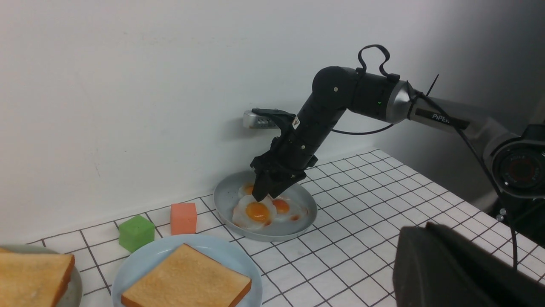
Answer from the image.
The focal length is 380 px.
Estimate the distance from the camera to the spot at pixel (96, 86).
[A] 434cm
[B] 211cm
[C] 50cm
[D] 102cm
C
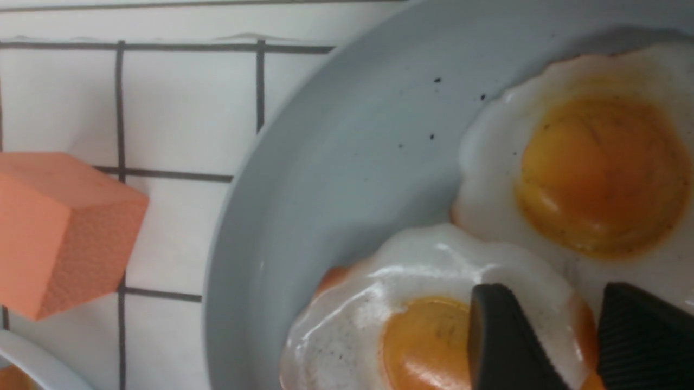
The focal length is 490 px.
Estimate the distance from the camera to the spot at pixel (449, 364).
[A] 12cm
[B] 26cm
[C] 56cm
A
